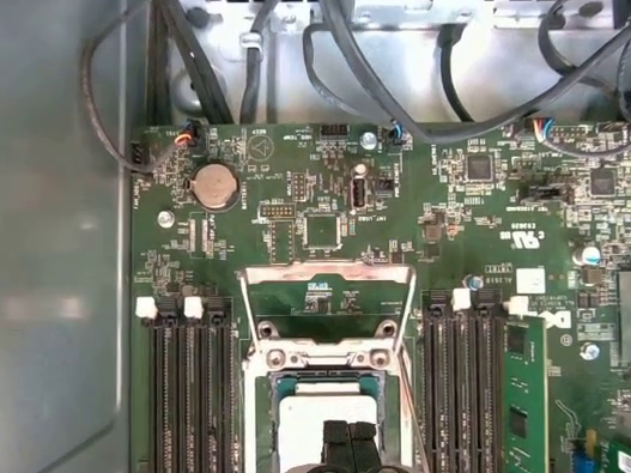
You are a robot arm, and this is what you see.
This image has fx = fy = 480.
Input: Could you estimate how far the cpu cover at <327, 273> is from the camera? Tell me briefly.
Output: That's 212 mm.
Input: Tell me: the spot at pixel <218, 34> or the spot at pixel <125, 325>, which is nearer the camera? Tell me briefly.
Output: That's the spot at pixel <125, 325>.
Input: Distance of the spot at pixel <104, 152> from the lens? Tell me briefly.
Output: Around 203 mm.
Input: Tell me how far into the scene the green card at <523, 407> sits, measured from the camera. Tell me briefly.
Output: Close to 190 mm.
Input: From where the camera sits, does the spot at pixel <205, 53> lie nearer than the spot at pixel <305, 284>? Answer yes or no.
Output: no
Input: I want to know how far the spot at pixel <155, 462> is from the camera. Tell me briefly.
Output: About 210 mm from the camera.
Input: If I'm looking through this camera, how far away is the spot at pixel <145, 363>? Tell me briefly.
Output: Roughly 215 mm from the viewpoint.
